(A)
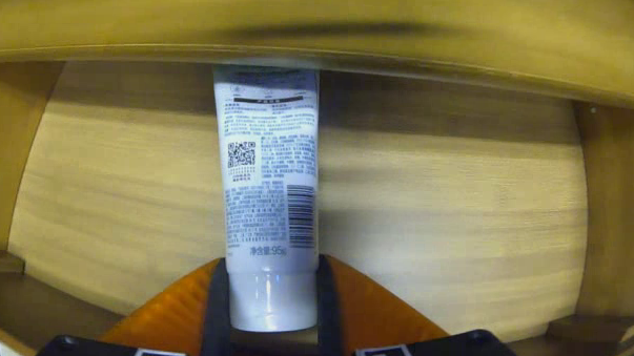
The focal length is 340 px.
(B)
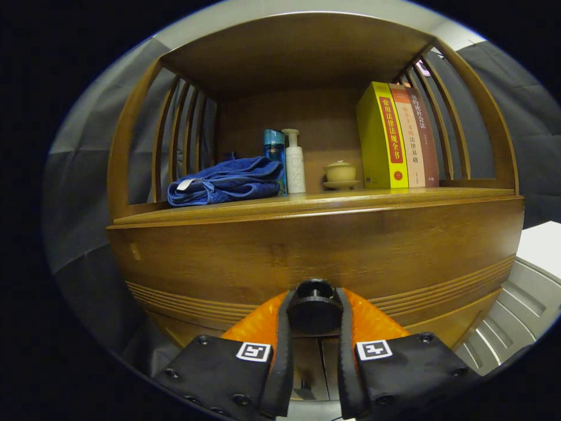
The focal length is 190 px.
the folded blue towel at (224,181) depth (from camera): 0.264 metres
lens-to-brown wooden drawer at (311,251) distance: 0.146 metres
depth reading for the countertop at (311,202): 0.145 metres
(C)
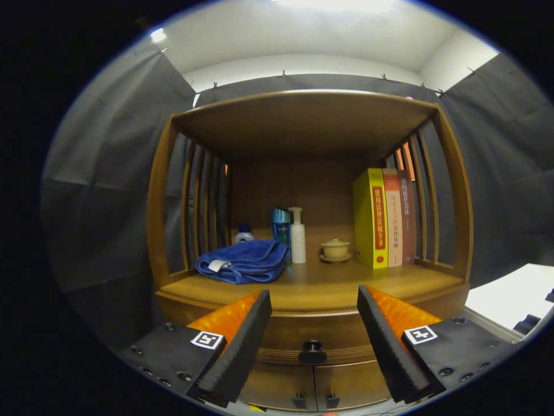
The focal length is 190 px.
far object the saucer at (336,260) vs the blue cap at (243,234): the blue cap
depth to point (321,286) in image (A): 0.125 metres
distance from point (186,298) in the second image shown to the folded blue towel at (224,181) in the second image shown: 0.182 metres
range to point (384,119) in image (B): 0.297 metres
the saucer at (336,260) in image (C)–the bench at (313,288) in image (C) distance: 0.216 metres
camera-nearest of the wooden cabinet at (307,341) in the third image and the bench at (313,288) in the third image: the wooden cabinet
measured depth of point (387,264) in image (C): 0.383 metres
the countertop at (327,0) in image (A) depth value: 0.133 metres
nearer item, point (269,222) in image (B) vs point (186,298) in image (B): point (269,222) in image (B)
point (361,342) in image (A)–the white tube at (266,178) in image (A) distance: 0.079 metres
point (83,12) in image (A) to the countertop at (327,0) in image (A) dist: 0.135 metres
